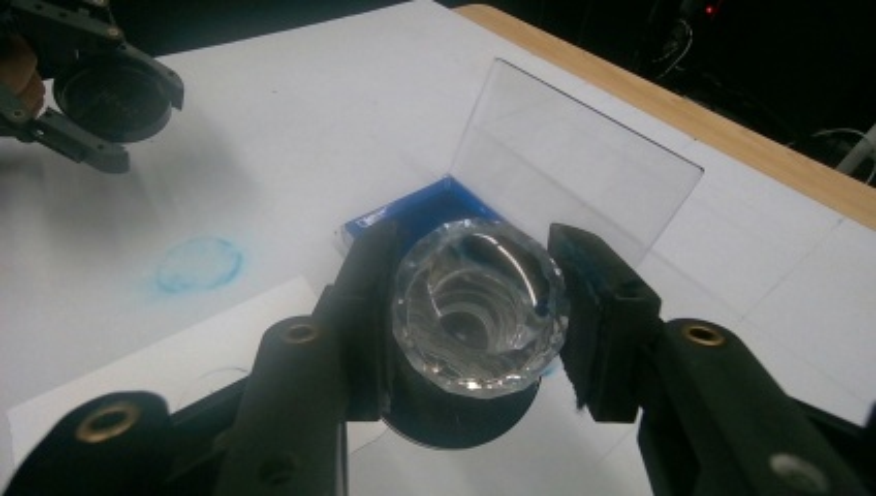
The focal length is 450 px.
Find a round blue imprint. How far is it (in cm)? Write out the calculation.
Pixel: (201, 263)
Endpoints: (160, 265), (240, 265)
Span in pixels = 240 - 160 = 80 px
Physical span ≈ 4.8 cm
Depth = focal length · physical span / span in pixels = 450 · 4.8 / 80 = 27.0 cm
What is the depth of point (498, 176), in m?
0.286
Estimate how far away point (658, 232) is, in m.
0.229
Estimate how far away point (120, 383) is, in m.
0.216
